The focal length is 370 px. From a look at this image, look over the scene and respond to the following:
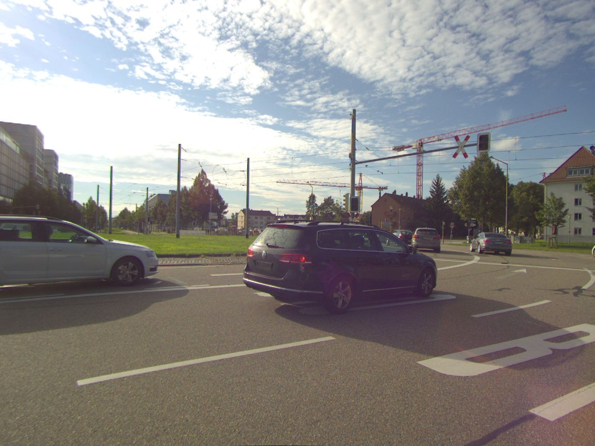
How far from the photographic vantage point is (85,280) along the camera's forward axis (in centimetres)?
744

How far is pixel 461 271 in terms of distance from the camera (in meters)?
12.4

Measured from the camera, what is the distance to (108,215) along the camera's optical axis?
4601 cm

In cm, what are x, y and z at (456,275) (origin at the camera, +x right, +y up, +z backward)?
(475, -152, -1126)

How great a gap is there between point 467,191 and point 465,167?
3.96 m

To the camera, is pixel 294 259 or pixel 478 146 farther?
pixel 478 146

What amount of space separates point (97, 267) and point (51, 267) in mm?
866

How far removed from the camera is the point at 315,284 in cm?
576

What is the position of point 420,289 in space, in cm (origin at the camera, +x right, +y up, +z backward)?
(280, -146, -851)

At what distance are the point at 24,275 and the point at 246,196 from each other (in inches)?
1351

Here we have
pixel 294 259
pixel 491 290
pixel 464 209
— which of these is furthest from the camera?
pixel 464 209

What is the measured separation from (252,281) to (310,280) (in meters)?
0.95

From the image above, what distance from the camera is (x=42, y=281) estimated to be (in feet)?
25.2

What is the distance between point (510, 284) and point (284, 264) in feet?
23.8

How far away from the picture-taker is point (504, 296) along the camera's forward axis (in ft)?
26.3

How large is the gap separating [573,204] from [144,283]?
86142 mm

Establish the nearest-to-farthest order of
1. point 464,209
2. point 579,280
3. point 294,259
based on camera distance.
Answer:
point 294,259 < point 579,280 < point 464,209

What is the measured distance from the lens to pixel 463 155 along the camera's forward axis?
842 inches

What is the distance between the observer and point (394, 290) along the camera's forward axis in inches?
291

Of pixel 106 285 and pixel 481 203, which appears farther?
pixel 481 203

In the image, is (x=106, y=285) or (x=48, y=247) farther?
(x=106, y=285)

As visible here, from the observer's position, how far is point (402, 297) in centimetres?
747

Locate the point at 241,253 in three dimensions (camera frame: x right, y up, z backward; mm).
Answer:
(-839, -438, -5428)
